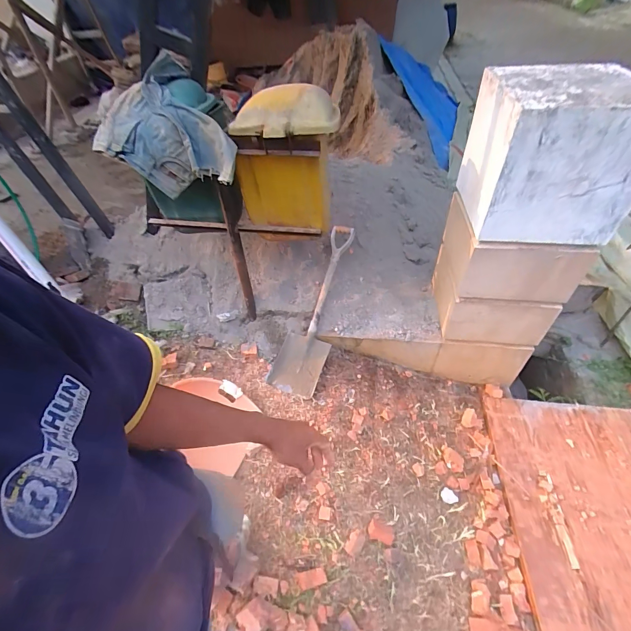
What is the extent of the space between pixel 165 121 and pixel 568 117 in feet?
3.467

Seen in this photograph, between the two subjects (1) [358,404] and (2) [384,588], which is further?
(1) [358,404]

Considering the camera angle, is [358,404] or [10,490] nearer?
[10,490]

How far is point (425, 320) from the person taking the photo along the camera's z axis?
5.275 ft

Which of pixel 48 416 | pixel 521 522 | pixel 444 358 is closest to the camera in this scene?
pixel 48 416

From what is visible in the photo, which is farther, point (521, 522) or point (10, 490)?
point (521, 522)

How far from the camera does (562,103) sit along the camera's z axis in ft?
2.680

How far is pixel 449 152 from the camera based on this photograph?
2.317 m

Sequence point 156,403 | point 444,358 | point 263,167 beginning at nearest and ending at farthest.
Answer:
point 156,403 → point 263,167 → point 444,358

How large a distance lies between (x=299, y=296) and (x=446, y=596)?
1.247 meters

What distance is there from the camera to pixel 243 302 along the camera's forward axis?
1.616 m

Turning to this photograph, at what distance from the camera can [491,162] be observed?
40.91 inches

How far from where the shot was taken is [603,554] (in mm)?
1187

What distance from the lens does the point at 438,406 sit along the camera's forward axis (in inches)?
65.31

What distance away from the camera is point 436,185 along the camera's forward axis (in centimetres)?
197.7

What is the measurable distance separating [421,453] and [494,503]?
0.313m

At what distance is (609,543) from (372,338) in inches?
43.47

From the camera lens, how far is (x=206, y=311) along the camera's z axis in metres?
1.699

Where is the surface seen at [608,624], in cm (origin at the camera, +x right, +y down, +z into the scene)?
(89.9, 95.0, 105.9)

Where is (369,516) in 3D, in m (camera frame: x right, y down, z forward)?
(0.193, 0.722, 1.238)

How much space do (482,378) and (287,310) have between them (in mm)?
990

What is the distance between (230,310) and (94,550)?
1482mm

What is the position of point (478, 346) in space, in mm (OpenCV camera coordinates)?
(713, 136, 1509)
